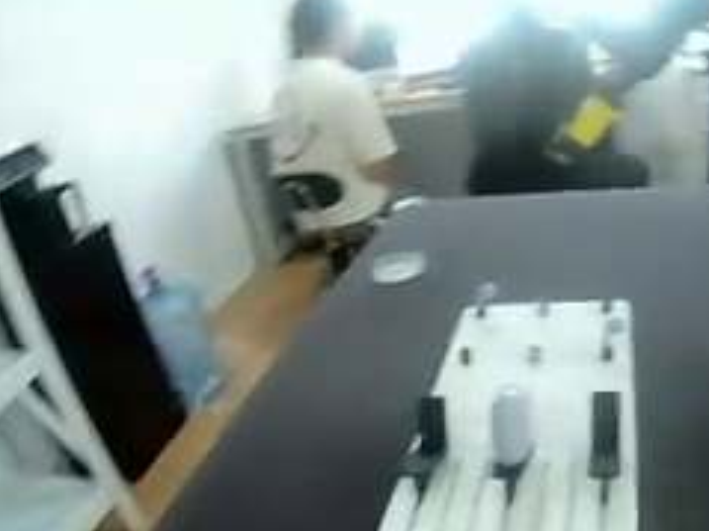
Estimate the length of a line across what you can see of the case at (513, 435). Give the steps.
Actual span: about 5.6 cm
Opposite edges: (513, 387), (513, 476)
Span in pixels = 476 - 387 = 89 px
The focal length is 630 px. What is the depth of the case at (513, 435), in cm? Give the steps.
Distance = focal length * actual span / span in pixels = 630 * 5.6 / 89 = 39.6 cm
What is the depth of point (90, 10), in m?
1.714
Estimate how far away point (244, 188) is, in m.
2.637
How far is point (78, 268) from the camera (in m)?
1.467
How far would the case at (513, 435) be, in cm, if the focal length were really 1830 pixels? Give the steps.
Distance = focal length * actual span / span in pixels = 1830 * 5.6 / 89 = 115.1 cm
